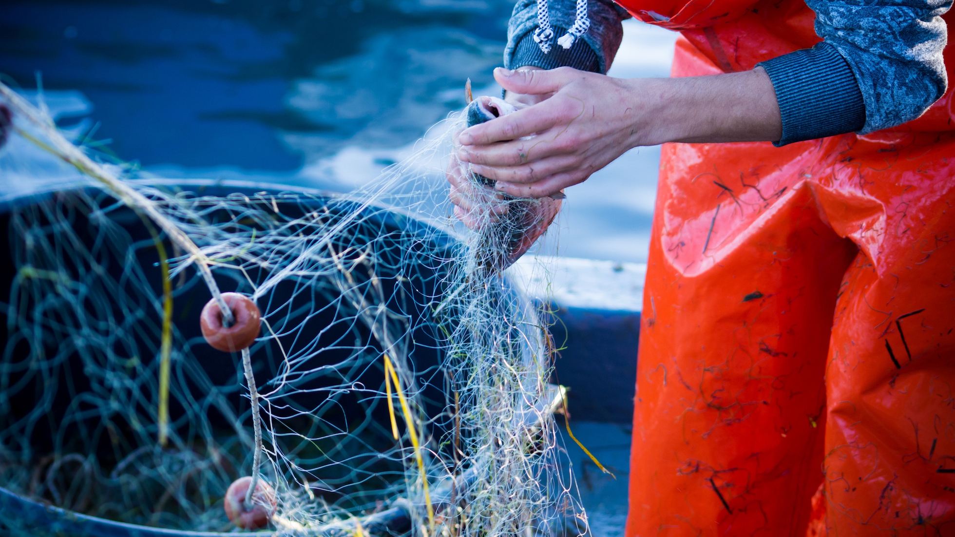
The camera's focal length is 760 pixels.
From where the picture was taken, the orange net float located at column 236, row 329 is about 71cm away.
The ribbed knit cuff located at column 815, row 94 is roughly 9cm across.
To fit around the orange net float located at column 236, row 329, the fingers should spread 6cm.
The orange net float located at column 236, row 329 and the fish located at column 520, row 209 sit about 31cm from each other.
